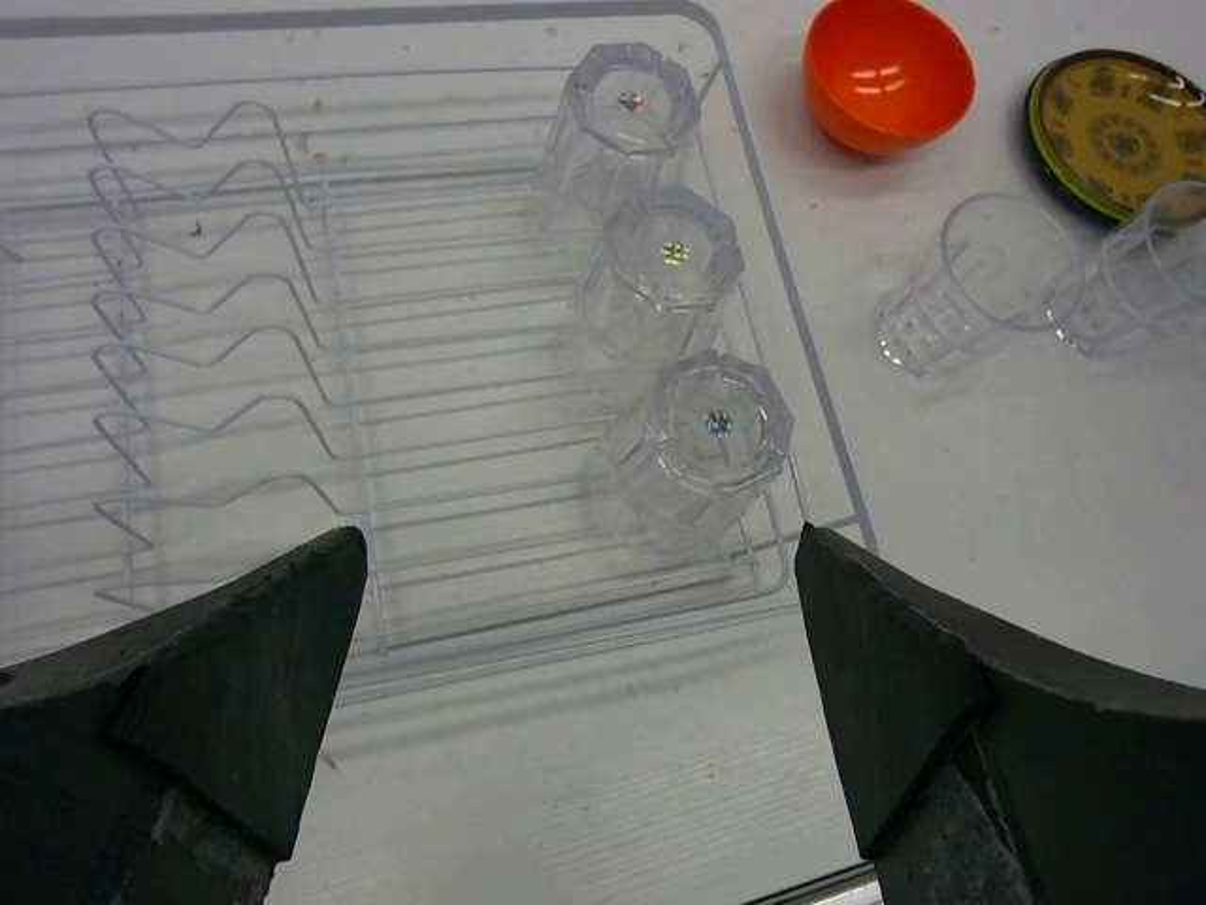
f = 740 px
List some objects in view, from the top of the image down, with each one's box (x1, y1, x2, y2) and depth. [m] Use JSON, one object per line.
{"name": "orange bowl", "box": [803, 0, 976, 156], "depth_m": 0.494}
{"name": "white wire dish rack", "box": [0, 6, 872, 699], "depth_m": 0.410}
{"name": "clear plastic cup", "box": [541, 43, 701, 217], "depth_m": 0.351}
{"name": "yellow patterned plate", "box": [1027, 49, 1206, 221], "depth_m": 0.526}
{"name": "clear plastic cup", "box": [1057, 181, 1206, 358], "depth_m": 0.494}
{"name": "clear plastic cup", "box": [567, 189, 744, 377], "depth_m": 0.332}
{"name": "clear plastic cup", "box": [874, 192, 1084, 377], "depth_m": 0.494}
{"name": "clear plastic cup", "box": [590, 349, 793, 556], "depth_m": 0.307}

